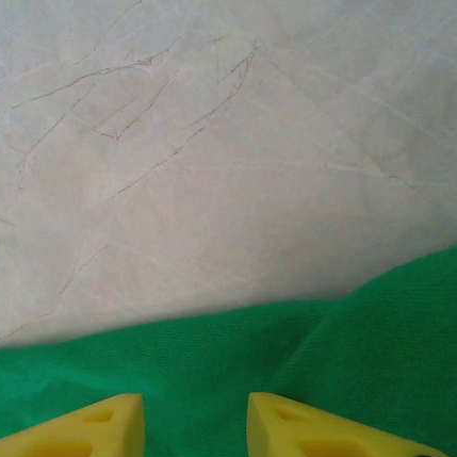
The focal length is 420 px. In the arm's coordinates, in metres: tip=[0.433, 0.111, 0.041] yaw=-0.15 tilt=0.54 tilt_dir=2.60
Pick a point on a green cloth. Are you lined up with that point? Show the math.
Green cloth: pixel (421, 357)
Where the gripper would land: (231, 373)
Gap right in the image ≈ 0.042 m
Gap up in the image ≈ 0.016 m
Image right, in the arm's axes = (cos(yaw), sin(yaw)) = (cos(-0.15), sin(-0.15)) = (0.989, -0.149)
Image up, in the arm's axes = (-sin(yaw), cos(yaw)) = (0.149, 0.989)
Move = gap right × image right + gap up × image up = 0.042 × (0.989, -0.149) + 0.016 × (0.149, 0.989) = (0.044, 0.010) m
New position = tip + move = (0.433, 0.111) + (0.044, 0.010) = (0.477, 0.121) m
Distance to move = √(0.044² + 0.010²) = 0.045 m
Lined up (within 0.02 m)? 0.045 ≥ 0.02, so no
